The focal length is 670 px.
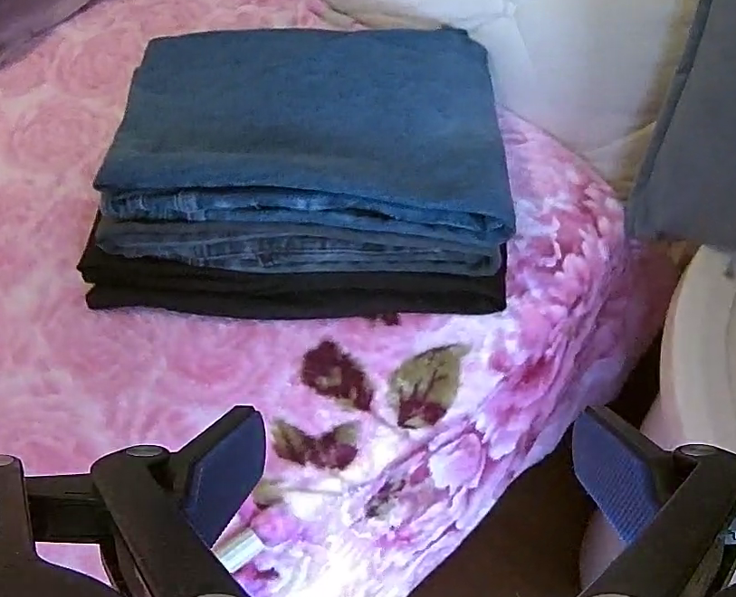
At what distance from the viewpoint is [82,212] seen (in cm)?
61.3

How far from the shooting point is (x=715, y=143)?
488 mm

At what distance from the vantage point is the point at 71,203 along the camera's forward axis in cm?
62.2

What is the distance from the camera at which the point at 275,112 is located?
530 millimetres

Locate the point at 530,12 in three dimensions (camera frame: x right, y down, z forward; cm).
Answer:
(15.0, -26.7, 57.7)

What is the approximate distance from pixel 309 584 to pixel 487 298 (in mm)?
259

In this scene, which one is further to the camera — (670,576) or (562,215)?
(562,215)

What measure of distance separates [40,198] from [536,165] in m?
0.495

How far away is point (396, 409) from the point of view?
1.588 ft

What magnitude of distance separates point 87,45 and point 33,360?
0.472m

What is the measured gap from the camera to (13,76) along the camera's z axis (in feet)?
2.483

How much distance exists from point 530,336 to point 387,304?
0.117 meters

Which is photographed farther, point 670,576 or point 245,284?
point 245,284

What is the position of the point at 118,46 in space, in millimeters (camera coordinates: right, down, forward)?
(-324, -315, 777)

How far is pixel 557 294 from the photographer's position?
1.778ft

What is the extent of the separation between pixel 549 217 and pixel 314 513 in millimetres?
316

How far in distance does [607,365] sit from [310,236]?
417 mm

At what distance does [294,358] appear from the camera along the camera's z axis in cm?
50.6

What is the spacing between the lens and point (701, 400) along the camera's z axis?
0.456 metres

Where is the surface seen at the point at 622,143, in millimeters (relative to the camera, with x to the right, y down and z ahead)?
(236, -144, 586)
